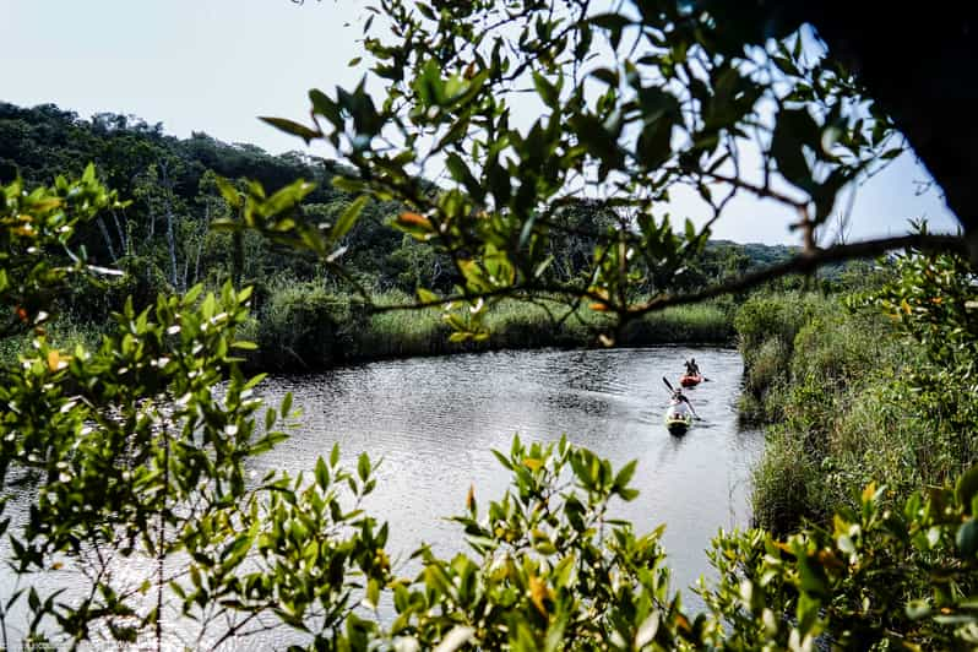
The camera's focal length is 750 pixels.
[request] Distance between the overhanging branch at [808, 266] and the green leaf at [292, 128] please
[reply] Around 60.2 cm.
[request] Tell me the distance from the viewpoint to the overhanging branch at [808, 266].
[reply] Around 82.1 cm.
